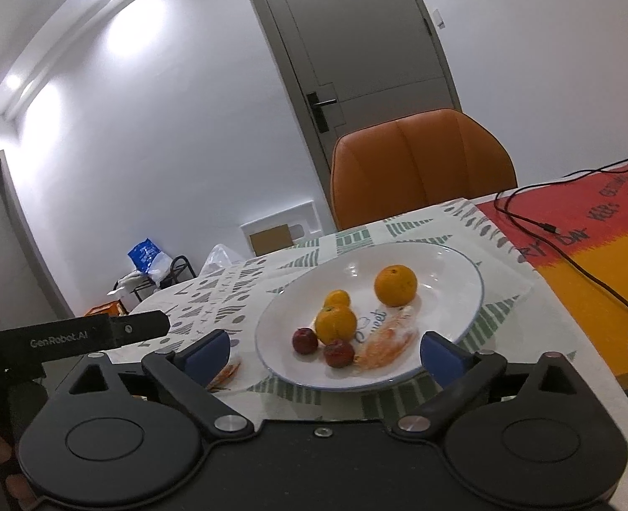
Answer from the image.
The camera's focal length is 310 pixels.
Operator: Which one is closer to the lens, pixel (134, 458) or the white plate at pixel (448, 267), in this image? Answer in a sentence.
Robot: The nearer one is pixel (134, 458).
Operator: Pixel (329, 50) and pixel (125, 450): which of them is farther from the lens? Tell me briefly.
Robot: Farther: pixel (329, 50)
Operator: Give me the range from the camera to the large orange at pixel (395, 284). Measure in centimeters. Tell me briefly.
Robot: Somewhere near 28.6 cm.
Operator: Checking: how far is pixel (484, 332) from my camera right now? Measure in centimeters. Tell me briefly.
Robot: Approximately 22.5 cm.
